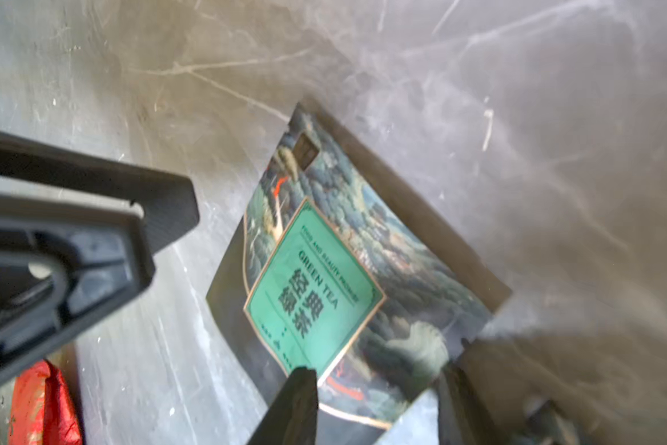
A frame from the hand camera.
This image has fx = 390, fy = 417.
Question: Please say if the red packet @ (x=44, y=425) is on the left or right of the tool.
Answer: left

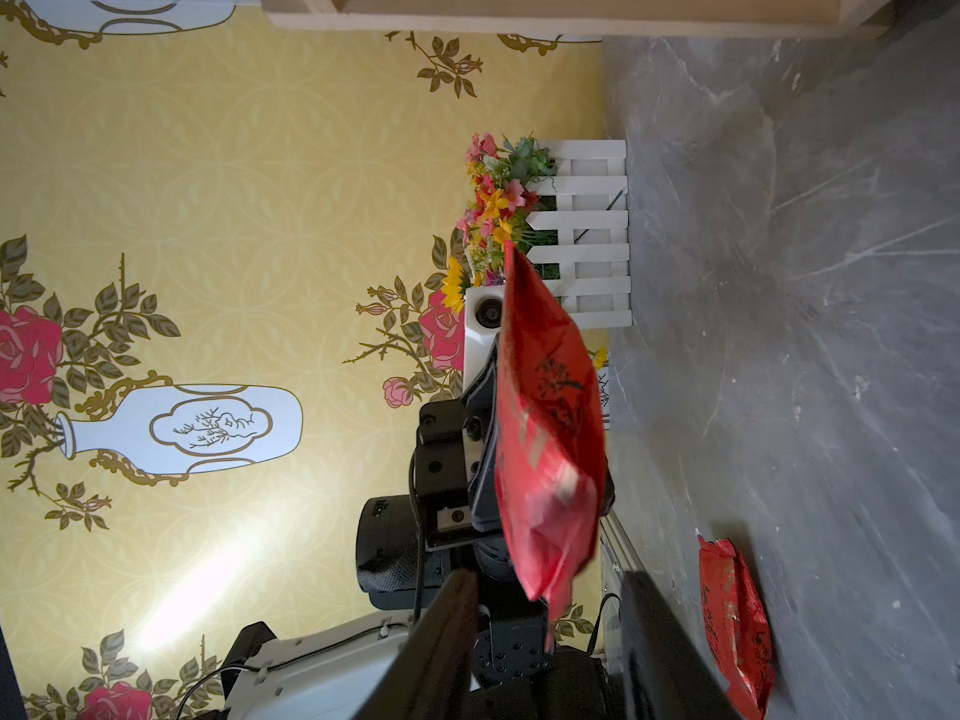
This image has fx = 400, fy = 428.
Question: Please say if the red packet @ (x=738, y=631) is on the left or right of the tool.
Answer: right

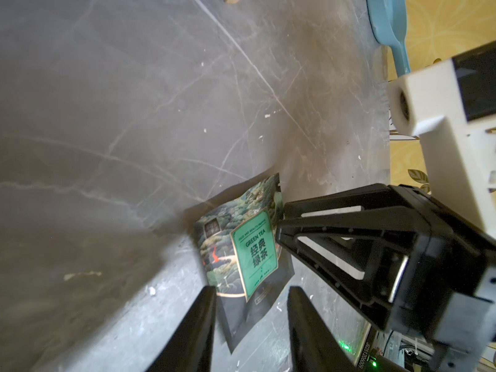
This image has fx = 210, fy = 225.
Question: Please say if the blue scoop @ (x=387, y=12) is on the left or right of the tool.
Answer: right

